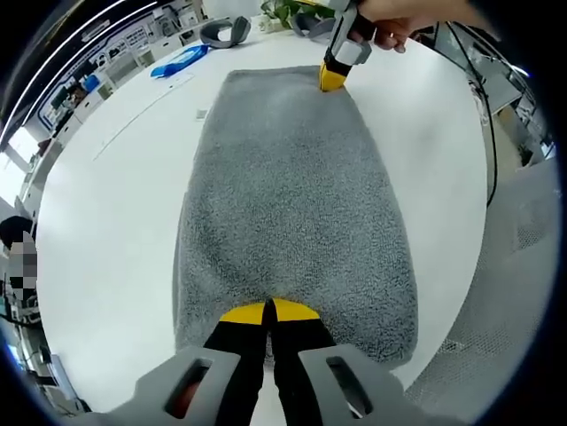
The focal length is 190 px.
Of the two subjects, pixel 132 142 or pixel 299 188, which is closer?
pixel 299 188

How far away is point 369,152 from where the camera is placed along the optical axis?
0.497 feet

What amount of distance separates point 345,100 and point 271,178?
5.68 inches

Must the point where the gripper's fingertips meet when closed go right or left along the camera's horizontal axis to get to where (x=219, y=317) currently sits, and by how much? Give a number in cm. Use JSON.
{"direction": "left", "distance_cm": 3.5}

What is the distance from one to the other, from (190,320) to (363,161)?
0.187 meters

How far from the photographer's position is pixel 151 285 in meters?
0.134

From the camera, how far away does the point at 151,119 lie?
0.804ft

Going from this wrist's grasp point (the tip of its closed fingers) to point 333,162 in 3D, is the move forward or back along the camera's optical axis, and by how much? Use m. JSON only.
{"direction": "forward", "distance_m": 0.022}

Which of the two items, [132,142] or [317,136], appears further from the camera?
[132,142]

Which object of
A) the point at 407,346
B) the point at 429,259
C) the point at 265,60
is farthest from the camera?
the point at 265,60

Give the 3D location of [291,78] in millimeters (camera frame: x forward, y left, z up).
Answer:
(210, -21, 191)

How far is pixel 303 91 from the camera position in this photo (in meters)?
0.190

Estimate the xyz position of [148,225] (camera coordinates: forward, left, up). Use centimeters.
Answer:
(15.9, 13.0, -1.0)

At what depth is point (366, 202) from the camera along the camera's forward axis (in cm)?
13.1

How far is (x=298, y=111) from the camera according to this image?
17.5 cm

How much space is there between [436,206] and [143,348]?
0.318m

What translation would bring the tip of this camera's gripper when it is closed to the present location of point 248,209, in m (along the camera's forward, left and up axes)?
(0.012, 0.018, 0.055)

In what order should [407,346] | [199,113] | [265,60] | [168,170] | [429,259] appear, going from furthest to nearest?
[265,60] > [199,113] > [168,170] > [429,259] > [407,346]

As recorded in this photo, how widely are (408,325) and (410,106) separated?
297 millimetres

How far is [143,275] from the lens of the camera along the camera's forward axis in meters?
0.138

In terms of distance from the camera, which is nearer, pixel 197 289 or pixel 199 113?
pixel 197 289

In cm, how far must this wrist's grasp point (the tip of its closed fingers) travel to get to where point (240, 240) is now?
4.1

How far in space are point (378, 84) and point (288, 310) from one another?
34.7 cm

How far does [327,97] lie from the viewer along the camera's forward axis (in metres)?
0.185

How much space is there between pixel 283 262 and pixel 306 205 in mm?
43

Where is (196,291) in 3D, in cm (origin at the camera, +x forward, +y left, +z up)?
(11.5, 5.6, -5.3)

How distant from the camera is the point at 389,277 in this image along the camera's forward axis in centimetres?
10.7
